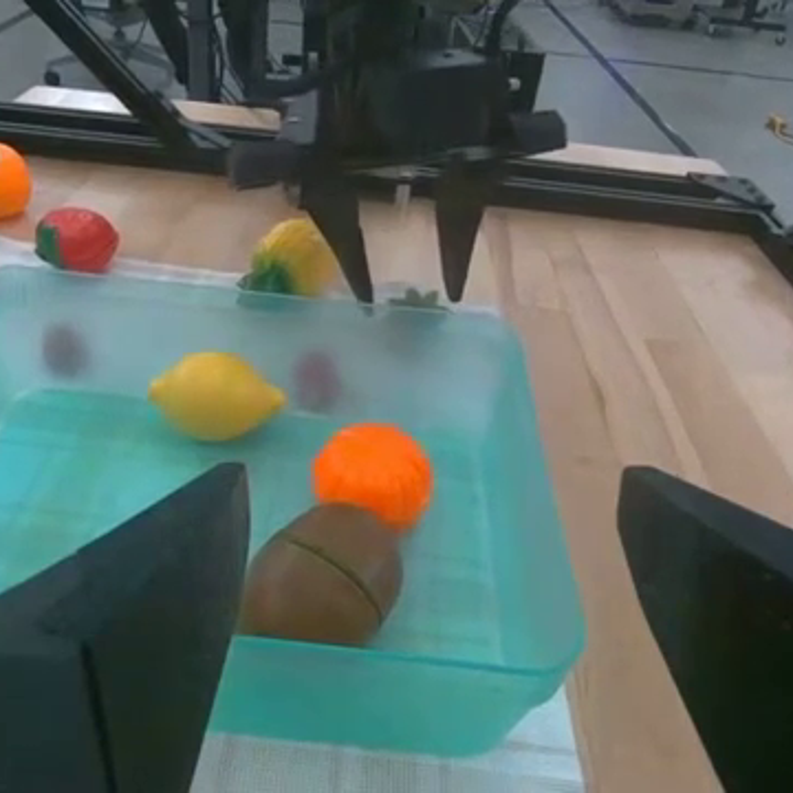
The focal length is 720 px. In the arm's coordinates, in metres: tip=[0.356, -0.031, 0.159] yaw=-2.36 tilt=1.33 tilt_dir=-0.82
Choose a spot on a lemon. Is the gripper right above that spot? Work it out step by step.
Lemon: at (214, 397)
Where the gripper would land: below the picture
Offset right in the picture ≈ -0.063 m
Offset up in the picture ≈ 0.191 m
Picture right, in the arm's axes = (cos(yaw), sin(yaw)) = (cos(-2.36), sin(-2.36)) = (-0.710, -0.704)
Picture up, in the arm's axes = (-sin(yaw), cos(yaw)) = (0.704, -0.710)
Move = offset right × picture right + offset up × picture up = -0.063 × (-0.710, -0.704) + 0.191 × (0.704, -0.710) = (0.179, -0.091) m
Target = tip + move = (0.356, -0.031) + (0.179, -0.091) = (0.535, -0.122) m
Distance to move = √(0.179² + (-0.091)²) = 0.201 m
Lined up (within 0.02 m)? 0.201 ≥ 0.02, so no
